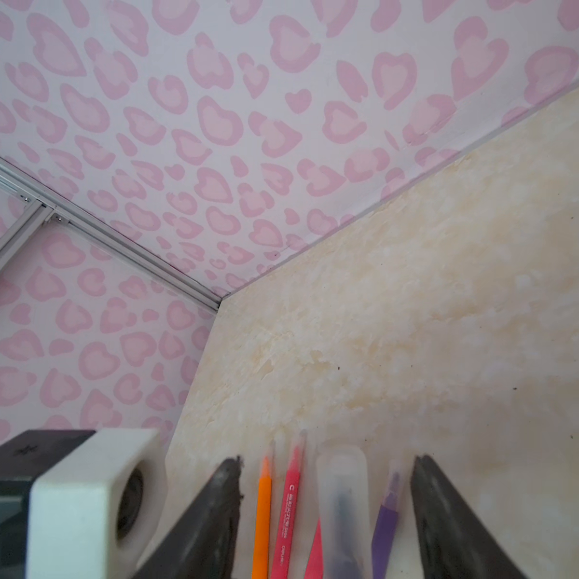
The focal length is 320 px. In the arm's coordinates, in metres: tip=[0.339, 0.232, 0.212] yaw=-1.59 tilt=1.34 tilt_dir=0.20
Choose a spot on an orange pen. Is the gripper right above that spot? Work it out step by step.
Orange pen: pixel (263, 509)
Going straight down, the gripper lands at: (548, 558)
Error right in the picture ~ -0.267 m
Error up in the picture ~ 0.067 m
Picture right, in the arm's axes = (cos(yaw), sin(yaw)) = (cos(-1.59), sin(-1.59)) = (-0.019, -1.000)
Picture up, in the arm's axes = (-sin(yaw), cos(yaw)) = (1.000, -0.019)
Move = error right * picture right + error up * picture up = -0.267 * (-0.019, -1.000) + 0.067 * (1.000, -0.019) = (0.072, 0.266) m
New position = tip + move = (0.339, 0.232) + (0.072, 0.266) = (0.411, 0.498) m
Distance to move = sqrt(0.072**2 + 0.266**2) = 0.276 m
Lined up (within 0.02 m)? 0.276 >= 0.02, so no
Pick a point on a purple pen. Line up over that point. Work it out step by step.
Purple pen: pixel (382, 539)
Going straight down, the gripper lands at: (548, 558)
Error right in the picture ~ -0.114 m
Error up in the picture ~ 0.022 m
Picture right, in the arm's axes = (cos(yaw), sin(yaw)) = (cos(-1.59), sin(-1.59)) = (-0.019, -1.000)
Picture up, in the arm's axes = (-sin(yaw), cos(yaw)) = (1.000, -0.019)
Move = error right * picture right + error up * picture up = -0.114 * (-0.019, -1.000) + 0.022 * (1.000, -0.019) = (0.024, 0.114) m
New position = tip + move = (0.339, 0.232) + (0.024, 0.114) = (0.363, 0.346) m
Distance to move = sqrt(0.024**2 + 0.114**2) = 0.116 m
Lined up to begin with (within 0.02 m)? 0.116 >= 0.02, so no
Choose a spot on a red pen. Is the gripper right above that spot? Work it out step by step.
Red pen: pixel (292, 477)
Going straight down, the gripper lands at: (548, 558)
Error right in the picture ~ -0.223 m
Error up in the picture ~ 0.089 m
Picture right, in the arm's axes = (cos(yaw), sin(yaw)) = (cos(-1.59), sin(-1.59)) = (-0.019, -1.000)
Picture up, in the arm's axes = (-sin(yaw), cos(yaw)) = (1.000, -0.019)
Move = error right * picture right + error up * picture up = -0.223 * (-0.019, -1.000) + 0.089 * (1.000, -0.019) = (0.093, 0.221) m
New position = tip + move = (0.339, 0.232) + (0.093, 0.221) = (0.432, 0.453) m
Distance to move = sqrt(0.093**2 + 0.221**2) = 0.240 m
Lined up (within 0.02 m)? 0.240 >= 0.02, so no
